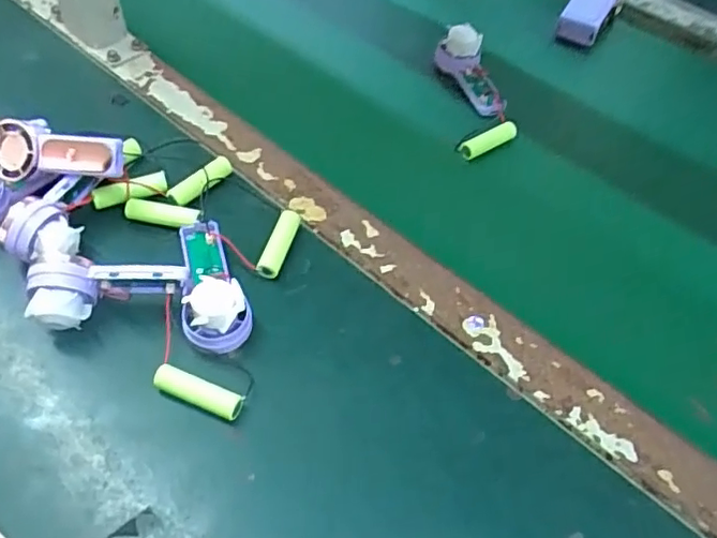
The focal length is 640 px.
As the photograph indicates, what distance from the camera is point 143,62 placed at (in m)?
0.571

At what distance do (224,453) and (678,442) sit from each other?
252 millimetres

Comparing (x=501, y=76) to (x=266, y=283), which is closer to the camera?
(x=266, y=283)

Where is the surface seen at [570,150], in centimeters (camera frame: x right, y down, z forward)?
(17.1, -9.5, 51.8)

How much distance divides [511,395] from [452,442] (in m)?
0.049

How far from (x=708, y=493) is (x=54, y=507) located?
1.120 ft

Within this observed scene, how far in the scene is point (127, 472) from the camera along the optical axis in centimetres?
33.7

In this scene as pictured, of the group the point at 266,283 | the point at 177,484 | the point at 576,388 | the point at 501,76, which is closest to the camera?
the point at 177,484

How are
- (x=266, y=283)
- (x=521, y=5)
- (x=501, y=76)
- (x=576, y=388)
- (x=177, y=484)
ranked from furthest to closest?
(x=521, y=5) > (x=501, y=76) > (x=266, y=283) > (x=576, y=388) > (x=177, y=484)

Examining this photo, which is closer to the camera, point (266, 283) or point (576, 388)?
point (576, 388)

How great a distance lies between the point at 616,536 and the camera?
32.9 cm

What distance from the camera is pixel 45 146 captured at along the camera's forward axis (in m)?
0.426

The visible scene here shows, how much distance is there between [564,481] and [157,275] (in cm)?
25.6

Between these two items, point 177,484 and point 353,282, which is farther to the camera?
point 353,282

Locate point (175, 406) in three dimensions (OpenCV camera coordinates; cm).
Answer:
(-10.3, 7.8, 36.2)

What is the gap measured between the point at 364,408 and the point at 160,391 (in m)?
0.116

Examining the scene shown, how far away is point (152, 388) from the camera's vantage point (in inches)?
14.39

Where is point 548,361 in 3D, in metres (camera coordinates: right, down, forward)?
(0.114, 0.056, 0.387)

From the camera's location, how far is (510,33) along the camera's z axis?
73.2 cm

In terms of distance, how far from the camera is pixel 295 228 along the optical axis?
446 millimetres

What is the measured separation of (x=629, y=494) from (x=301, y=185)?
29.1 centimetres

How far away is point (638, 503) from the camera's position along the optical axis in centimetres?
34.1

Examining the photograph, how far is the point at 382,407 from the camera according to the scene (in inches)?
14.36
